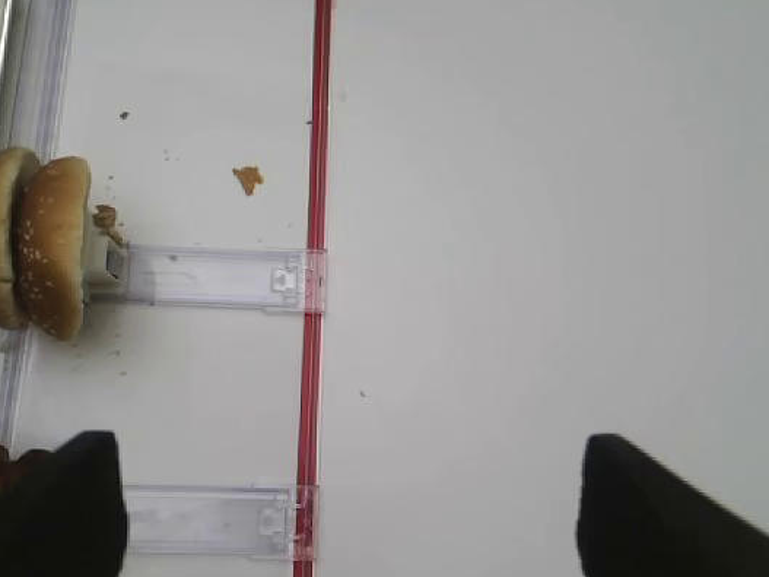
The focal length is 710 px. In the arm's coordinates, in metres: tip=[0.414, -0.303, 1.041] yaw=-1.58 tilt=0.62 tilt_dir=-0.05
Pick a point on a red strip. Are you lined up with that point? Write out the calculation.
Red strip: at (308, 457)
Spot straight below the gripper: (332, 473)
Offset right in the image ≈ -0.013 m
Offset up in the image ≈ 0.008 m
Image right, in the arm's axes = (cos(yaw), sin(yaw)) = (cos(-1.58), sin(-1.58)) = (-0.009, -1.000)
Image up, in the arm's axes = (-sin(yaw), cos(yaw)) = (1.000, -0.009)
Move = offset right · image right + offset up · image up = -0.013 · (-0.009, -1.000) + 0.008 · (1.000, -0.009) = (0.008, 0.013) m
Goal = tip + move = (0.414, -0.303) + (0.008, 0.013) = (0.422, -0.290) m
Distance to move = √(0.008² + 0.013²) = 0.015 m
Lined up (within 0.02 m)? 0.015 < 0.02, so yes
